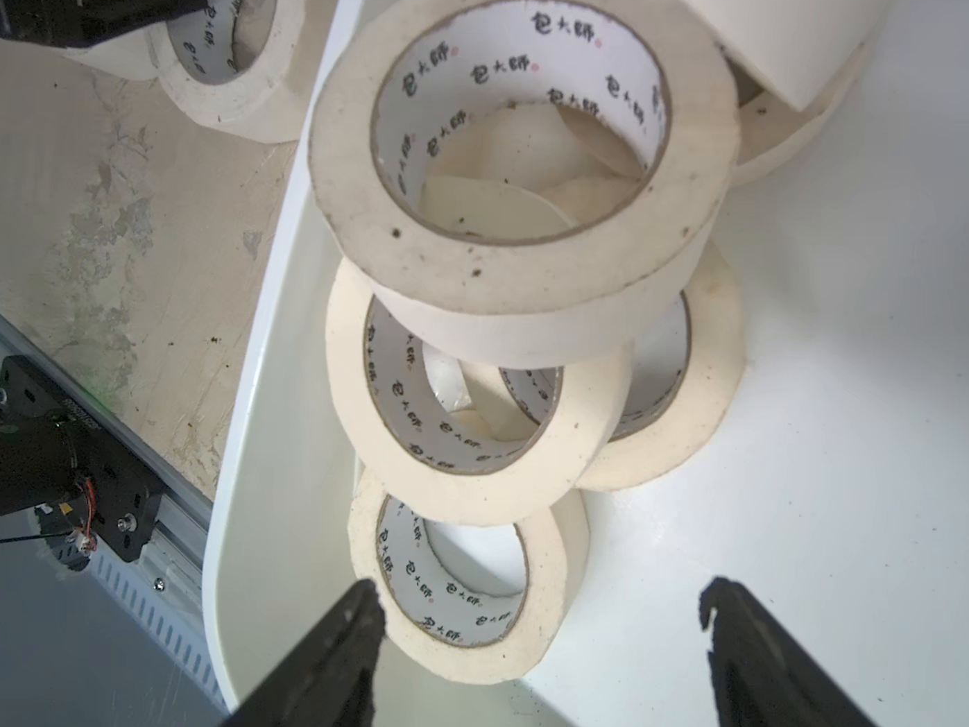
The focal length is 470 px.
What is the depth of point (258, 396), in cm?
18.6
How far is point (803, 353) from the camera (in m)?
0.195
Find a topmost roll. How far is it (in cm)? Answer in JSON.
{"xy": [515, 30], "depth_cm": 14.8}
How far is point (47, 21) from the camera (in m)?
0.203
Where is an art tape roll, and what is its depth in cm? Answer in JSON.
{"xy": [252, 103], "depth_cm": 24.7}
